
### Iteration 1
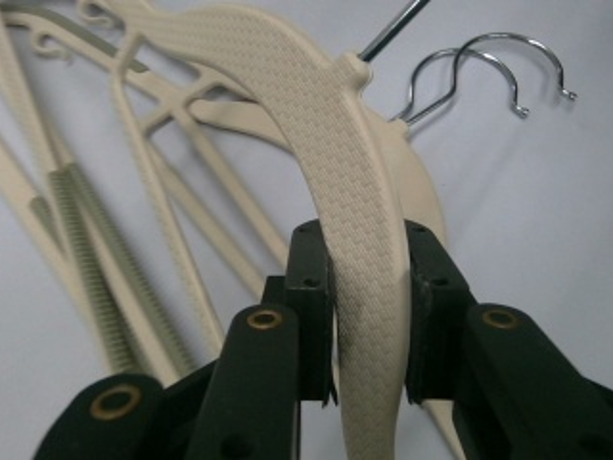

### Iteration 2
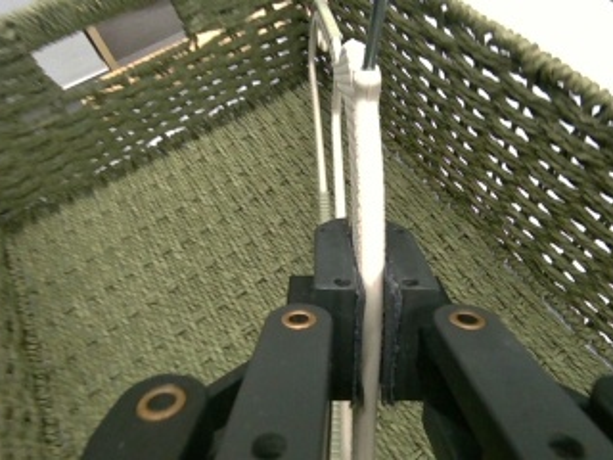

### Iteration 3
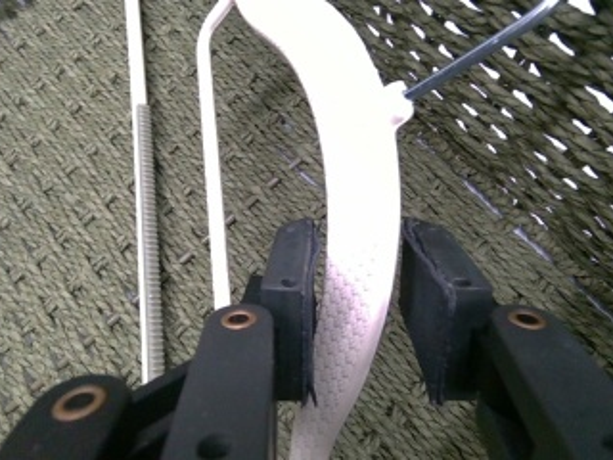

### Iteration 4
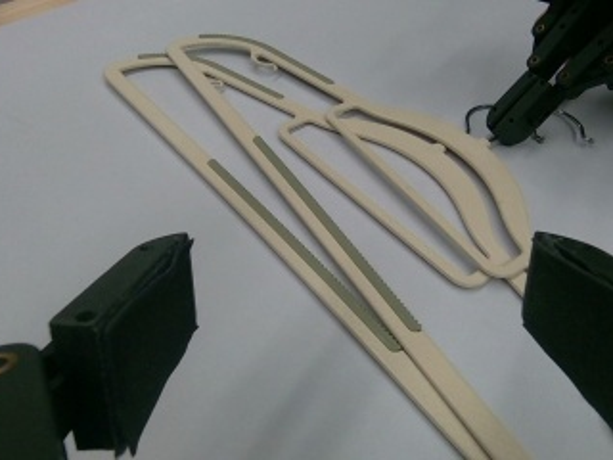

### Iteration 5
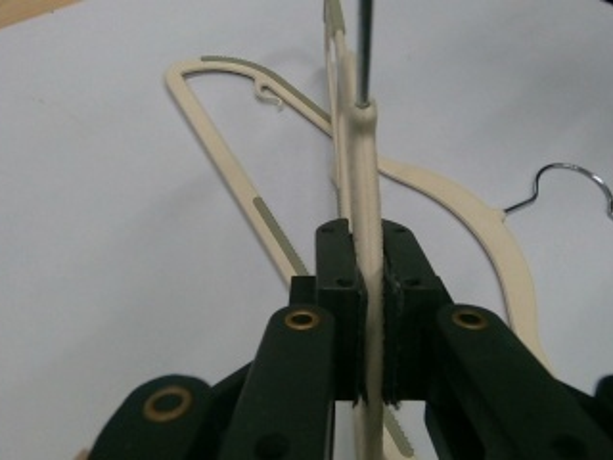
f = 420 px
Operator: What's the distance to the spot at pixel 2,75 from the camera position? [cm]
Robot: 29.3 cm.
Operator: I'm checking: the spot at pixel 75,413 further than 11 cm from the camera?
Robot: Yes.
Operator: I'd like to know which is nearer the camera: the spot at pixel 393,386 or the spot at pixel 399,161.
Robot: The spot at pixel 393,386.
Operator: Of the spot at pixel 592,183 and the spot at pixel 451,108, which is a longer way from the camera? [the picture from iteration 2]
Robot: The spot at pixel 451,108.
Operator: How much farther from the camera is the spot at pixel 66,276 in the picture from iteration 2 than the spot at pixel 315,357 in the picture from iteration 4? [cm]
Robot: 8.9 cm.
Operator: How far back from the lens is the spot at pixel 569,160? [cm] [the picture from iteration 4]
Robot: 25.7 cm.
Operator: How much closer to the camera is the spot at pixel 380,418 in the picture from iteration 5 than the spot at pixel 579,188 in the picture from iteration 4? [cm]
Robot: 15.3 cm.
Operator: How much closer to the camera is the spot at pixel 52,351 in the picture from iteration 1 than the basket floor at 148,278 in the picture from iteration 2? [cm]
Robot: 9.5 cm.
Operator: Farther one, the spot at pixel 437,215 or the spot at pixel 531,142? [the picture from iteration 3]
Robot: The spot at pixel 437,215.
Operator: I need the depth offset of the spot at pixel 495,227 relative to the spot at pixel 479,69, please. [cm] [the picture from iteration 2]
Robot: 5.0 cm.
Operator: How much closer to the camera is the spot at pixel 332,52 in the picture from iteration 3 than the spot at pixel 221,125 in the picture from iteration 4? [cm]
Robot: 19.3 cm.
